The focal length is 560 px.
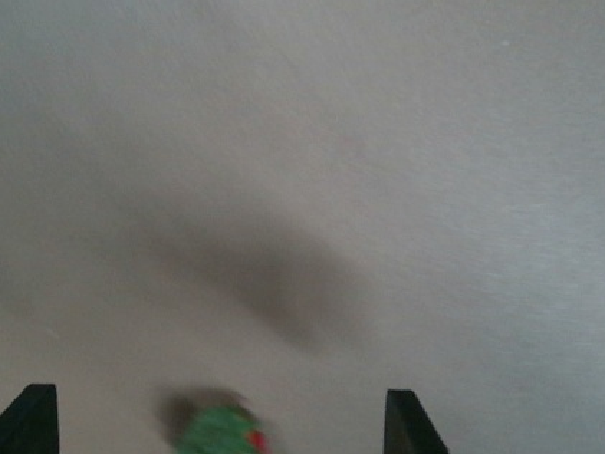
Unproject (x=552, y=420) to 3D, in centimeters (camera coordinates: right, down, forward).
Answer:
(8.6, 6.7, 20.1)

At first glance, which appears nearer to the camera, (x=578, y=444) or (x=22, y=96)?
(x=22, y=96)

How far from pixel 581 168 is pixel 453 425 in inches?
3.83

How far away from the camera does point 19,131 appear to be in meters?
0.18

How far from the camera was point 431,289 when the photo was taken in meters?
0.19

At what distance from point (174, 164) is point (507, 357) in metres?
0.13

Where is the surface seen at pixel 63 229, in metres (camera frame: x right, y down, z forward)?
(-0.083, 0.001, 0.188)

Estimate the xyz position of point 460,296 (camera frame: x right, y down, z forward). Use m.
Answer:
(0.053, 0.023, 0.193)

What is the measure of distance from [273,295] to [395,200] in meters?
0.05

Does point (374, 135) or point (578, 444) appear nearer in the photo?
point (374, 135)

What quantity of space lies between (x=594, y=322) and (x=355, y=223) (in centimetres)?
8.6

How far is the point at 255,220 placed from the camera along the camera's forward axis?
18.8 cm

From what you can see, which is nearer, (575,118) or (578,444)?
(575,118)

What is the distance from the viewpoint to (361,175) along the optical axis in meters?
0.18

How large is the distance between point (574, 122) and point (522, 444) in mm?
112

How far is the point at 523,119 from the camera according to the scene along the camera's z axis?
0.18 metres

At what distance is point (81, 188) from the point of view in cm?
18.5

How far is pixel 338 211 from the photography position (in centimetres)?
18.7

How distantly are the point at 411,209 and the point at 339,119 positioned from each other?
0.124ft

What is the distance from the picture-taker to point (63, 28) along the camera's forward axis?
175mm

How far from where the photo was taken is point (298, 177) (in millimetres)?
185
